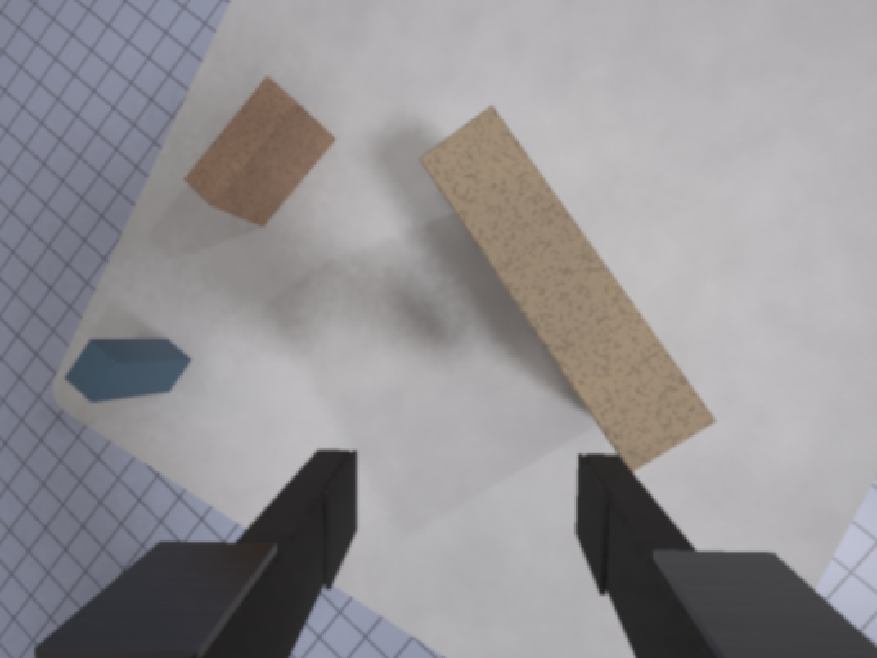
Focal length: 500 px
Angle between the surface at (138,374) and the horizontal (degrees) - 90 degrees
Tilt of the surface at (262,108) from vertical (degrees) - 90 degrees
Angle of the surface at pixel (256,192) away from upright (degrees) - 0 degrees
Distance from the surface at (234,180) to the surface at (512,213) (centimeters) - 15cm
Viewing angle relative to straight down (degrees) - 13 degrees
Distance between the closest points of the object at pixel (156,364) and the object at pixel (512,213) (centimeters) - 18cm
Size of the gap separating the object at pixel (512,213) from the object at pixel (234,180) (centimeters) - 9cm
